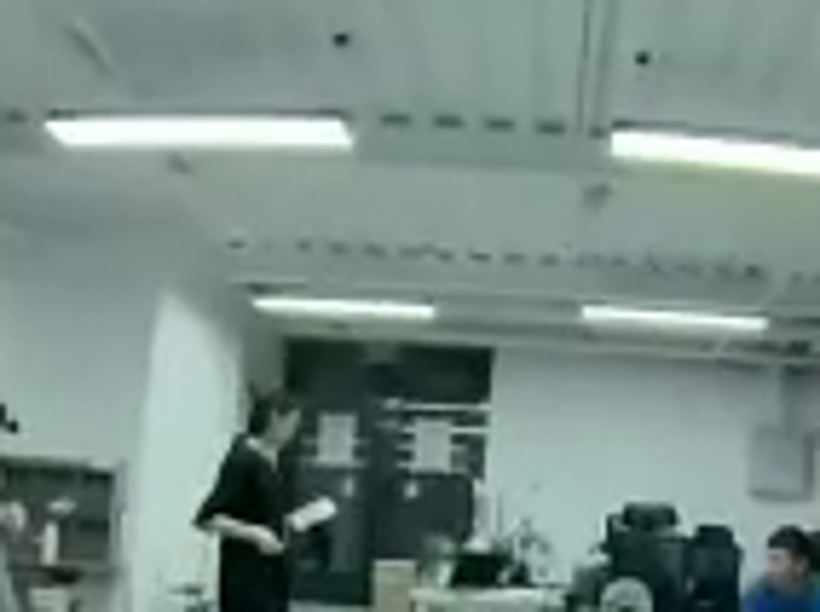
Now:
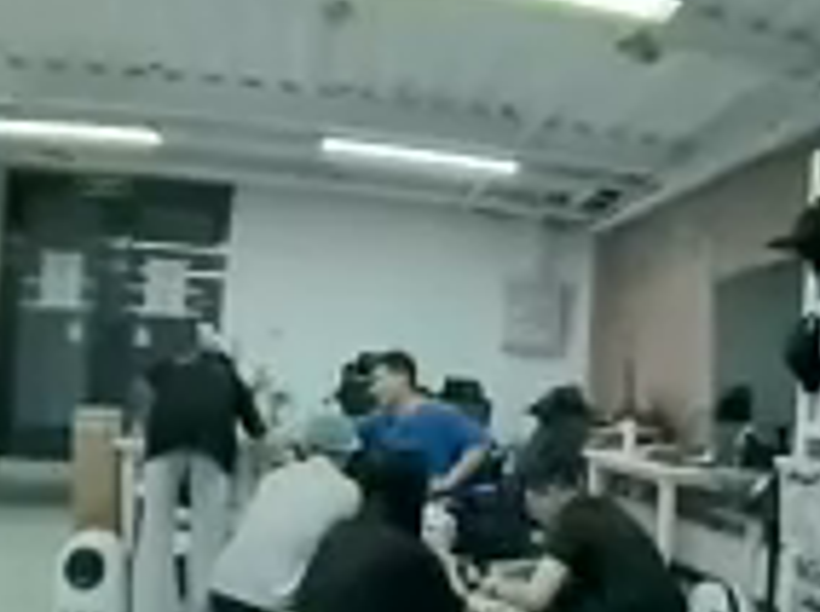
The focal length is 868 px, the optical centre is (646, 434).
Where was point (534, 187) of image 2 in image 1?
[777, 338]
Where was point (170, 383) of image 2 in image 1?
[458, 538]
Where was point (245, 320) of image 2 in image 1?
[507, 473]
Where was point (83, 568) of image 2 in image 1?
out of view
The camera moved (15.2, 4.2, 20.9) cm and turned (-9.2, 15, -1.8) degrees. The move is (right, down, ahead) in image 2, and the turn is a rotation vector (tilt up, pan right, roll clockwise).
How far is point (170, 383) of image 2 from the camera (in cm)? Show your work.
In image 1: (458, 538)
Lens distortion: too large to triangulate
Estimated depth ≈ 306.1 cm
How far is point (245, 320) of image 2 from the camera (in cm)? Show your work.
In image 1: (507, 473)
Lens distortion: too large to triangulate
Estimated depth ≈ 452.4 cm
